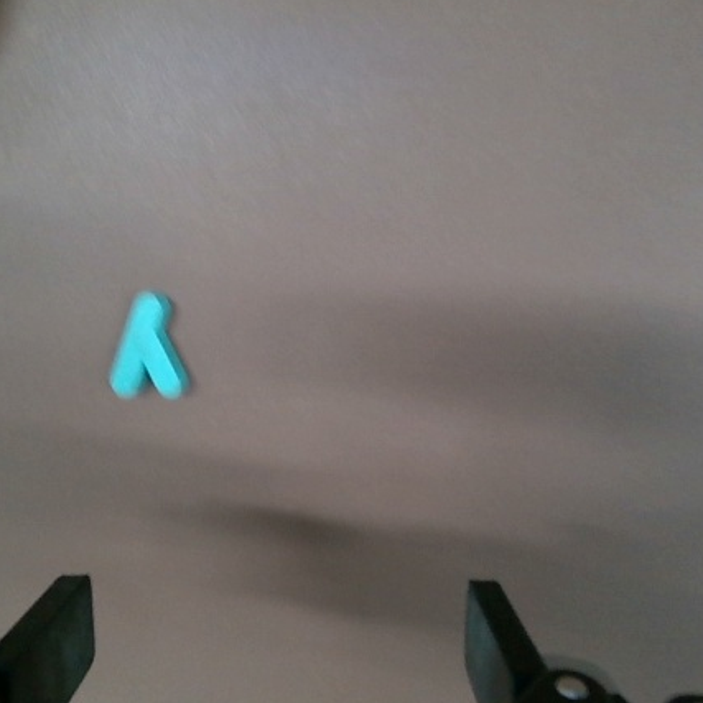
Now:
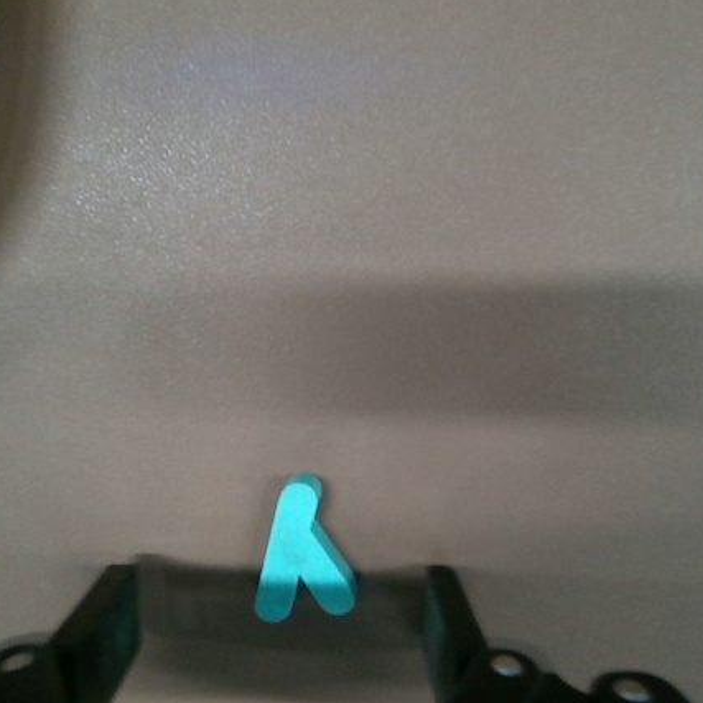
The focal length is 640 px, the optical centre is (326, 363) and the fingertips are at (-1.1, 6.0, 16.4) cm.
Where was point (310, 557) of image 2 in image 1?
[153, 353]
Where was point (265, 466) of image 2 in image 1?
[132, 284]
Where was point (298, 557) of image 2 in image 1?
[144, 351]
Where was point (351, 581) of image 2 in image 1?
[183, 380]
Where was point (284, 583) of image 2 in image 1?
[131, 365]
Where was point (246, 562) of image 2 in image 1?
[109, 353]
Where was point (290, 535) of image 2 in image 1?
[139, 333]
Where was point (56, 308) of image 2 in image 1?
out of view
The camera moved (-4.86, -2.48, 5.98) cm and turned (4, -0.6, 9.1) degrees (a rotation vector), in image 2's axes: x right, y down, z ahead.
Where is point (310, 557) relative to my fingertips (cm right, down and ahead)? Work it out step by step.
Match in image 1: (153, 353)
Lens distortion: small
Without the rotation = (153, 353) rotated by (-4, 0.6, -9.1) degrees = (164, 424)
Shift in x = 164 − 310 = -146 px
Pixels from centre = 164 − 326 = -162 px
Depth = (focal length × move right − pixels from centre × move ahead) / shift = (640 × (-4.86) − (-162) × 5.98) / (-146) = (-3110.4 − (-968.76)) / (-146) = -2141.64 / (-146) = 14.7 cm
Right of the camera = (x − centre x) × depth / focal length = (310 − 326) × 14.7 / 640 = -0.4 cm
Down from the camera = (y − centre y) × depth / focal length = (557 − 363) × 14.7 / 640 = 4.5 cm
Offset = (right, down, depth) − fingertips = (-0.4, 4.5, 14.7) − (-1.1, 6.0, 16.4) = (0.7, -1.5, -1.7) cm
Would closing now pinch that exact spot? maybe
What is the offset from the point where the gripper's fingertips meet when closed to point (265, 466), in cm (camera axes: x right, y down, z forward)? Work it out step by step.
Match in image 1: (132, 284)
Lens distortion: small
Without the rotation = (132, 284) rotated by (-4, 0.6, -9.1) degrees = (134, 360)
Shift in x = 134 − 265 = -131 px
Pixels from centre = 134 − 326 = -192 px
Depth = (focal length × move right − pixels from centre × move ahead) / shift = (640 × (-4.86) − (-192) × 5.98) / (-131) = (-3110.4 − (-1148.16)) / (-131) = -1962.24 / (-131) = 15.0 cm
Right of the camera = (x − centre x) × depth / focal length = (265 − 326) × 15.0 / 640 = -1.4 cm
Down from the camera = (y − centre y) × depth / focal length = (466 − 363) × 15.0 / 640 = 2.4 cm
Offset = (right, down, depth) − fingertips = (-1.4, 2.4, 15.0) − (-1.1, 6.0, 16.4) = (-0.3, -3.6, -1.4) cm
Would closing now pinch that exact spot? no
